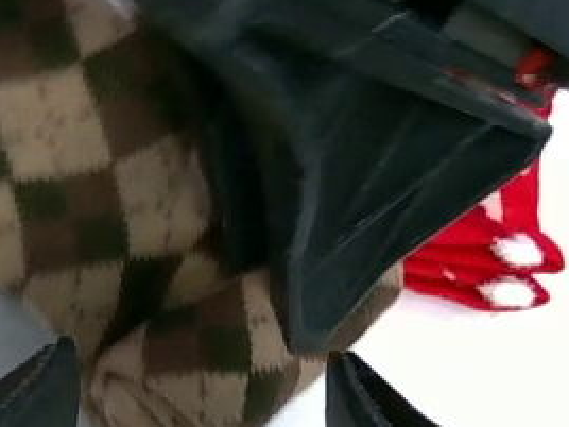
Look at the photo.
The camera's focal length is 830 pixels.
(1) What's the distance to the spot at (x=139, y=294) from the camera position?
Options: 203 mm | 107 mm
Solution: 203 mm
(2) How far does the camera sit from the spot at (x=168, y=366)?
Options: 93 mm | 66 mm | 186 mm | 132 mm
Solution: 186 mm
(3) Distance between the spot at (x=1, y=296) and the spot at (x=128, y=404) please
Options: 21 mm | 41 mm
Solution: 41 mm
